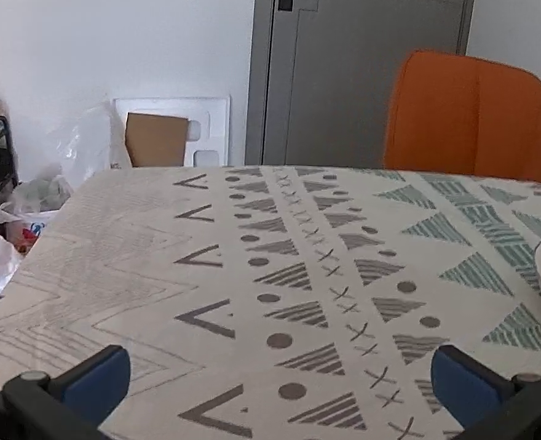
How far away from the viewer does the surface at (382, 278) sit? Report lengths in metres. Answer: 0.39m
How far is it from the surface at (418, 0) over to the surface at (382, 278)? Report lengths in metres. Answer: 1.61m
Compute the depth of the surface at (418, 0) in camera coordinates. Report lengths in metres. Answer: 1.61m
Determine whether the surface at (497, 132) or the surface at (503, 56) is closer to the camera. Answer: the surface at (497, 132)
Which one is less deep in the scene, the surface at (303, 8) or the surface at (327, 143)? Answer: the surface at (303, 8)
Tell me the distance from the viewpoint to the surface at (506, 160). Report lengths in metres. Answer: 0.89m
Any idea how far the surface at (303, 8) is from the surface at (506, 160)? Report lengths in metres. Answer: 1.05m
